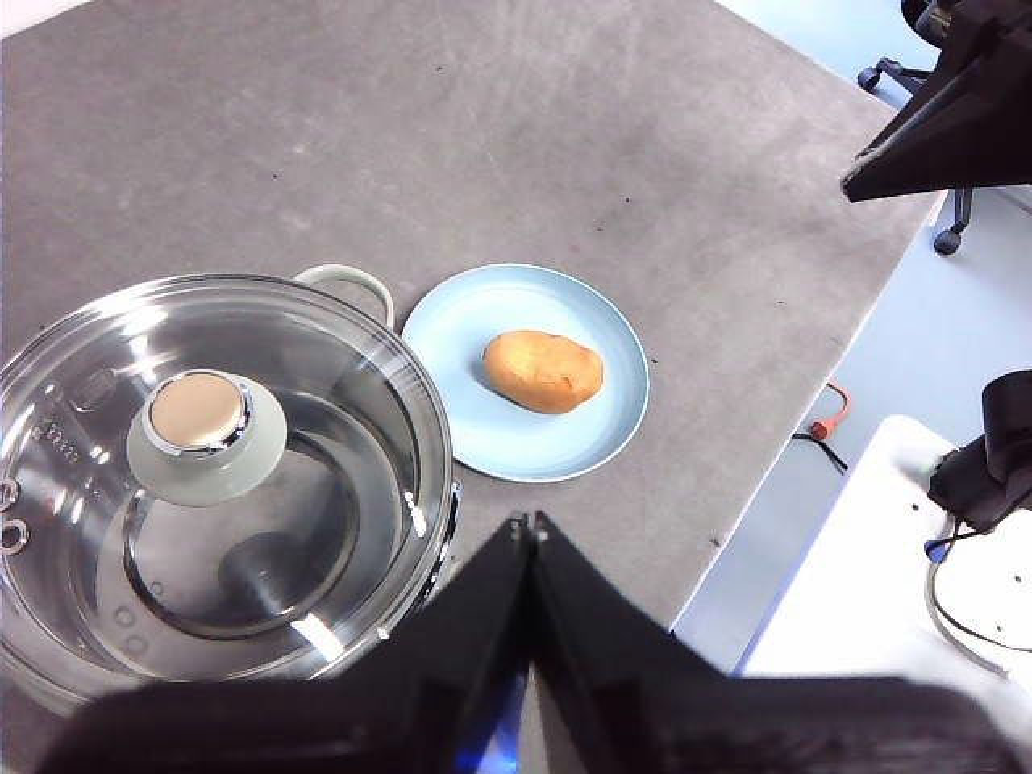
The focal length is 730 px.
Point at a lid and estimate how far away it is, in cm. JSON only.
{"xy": [228, 452], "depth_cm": 33.5}
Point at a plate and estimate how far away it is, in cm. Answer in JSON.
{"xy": [510, 442], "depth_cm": 56.7}
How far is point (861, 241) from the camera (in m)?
0.75
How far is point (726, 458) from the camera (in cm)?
59.5
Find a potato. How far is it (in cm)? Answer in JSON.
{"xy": [539, 370], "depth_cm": 54.5}
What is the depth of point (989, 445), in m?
0.53
